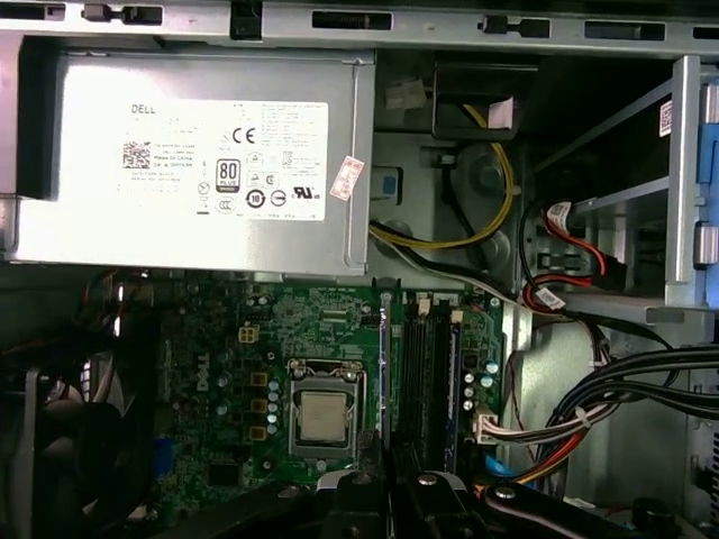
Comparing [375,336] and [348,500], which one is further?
[375,336]

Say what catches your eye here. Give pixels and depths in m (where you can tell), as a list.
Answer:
- power supply [192,157]: 0.160 m
- processor socket [327,417]: 0.296 m
- stick [384,349]

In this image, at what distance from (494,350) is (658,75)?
0.185 m

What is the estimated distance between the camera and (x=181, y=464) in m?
0.303

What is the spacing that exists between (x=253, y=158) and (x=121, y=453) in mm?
171

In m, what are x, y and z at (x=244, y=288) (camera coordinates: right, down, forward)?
(-0.079, 0.009, 0.304)

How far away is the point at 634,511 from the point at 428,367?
166 mm

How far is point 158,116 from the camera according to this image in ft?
0.526

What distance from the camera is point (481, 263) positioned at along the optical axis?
1.007ft

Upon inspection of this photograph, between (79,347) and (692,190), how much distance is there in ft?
0.823

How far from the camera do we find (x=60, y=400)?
185 mm

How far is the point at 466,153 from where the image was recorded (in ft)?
1.013

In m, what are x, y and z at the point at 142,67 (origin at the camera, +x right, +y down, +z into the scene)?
(-0.079, -0.075, 0.160)

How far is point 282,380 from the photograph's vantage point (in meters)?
0.301

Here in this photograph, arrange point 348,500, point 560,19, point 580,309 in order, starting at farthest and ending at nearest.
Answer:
1. point 580,309
2. point 560,19
3. point 348,500

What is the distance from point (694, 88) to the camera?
0.149m

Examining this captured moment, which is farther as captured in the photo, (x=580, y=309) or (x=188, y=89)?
(x=580, y=309)

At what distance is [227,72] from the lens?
15.9cm
